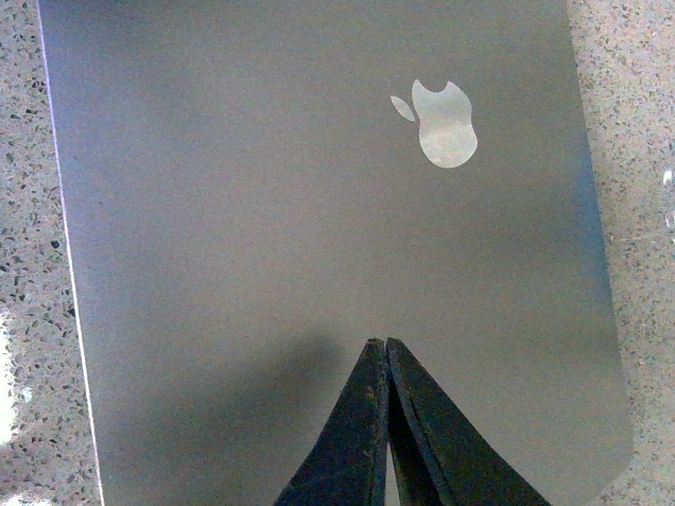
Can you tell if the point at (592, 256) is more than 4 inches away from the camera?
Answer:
yep
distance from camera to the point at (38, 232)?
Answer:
It's 5 inches away.
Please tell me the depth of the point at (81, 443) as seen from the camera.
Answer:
Around 5 inches.
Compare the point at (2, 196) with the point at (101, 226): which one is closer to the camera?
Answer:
The point at (101, 226) is in front.
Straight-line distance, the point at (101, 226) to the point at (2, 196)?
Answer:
It comes to 2 inches.
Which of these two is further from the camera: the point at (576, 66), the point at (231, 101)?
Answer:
The point at (576, 66) is further.
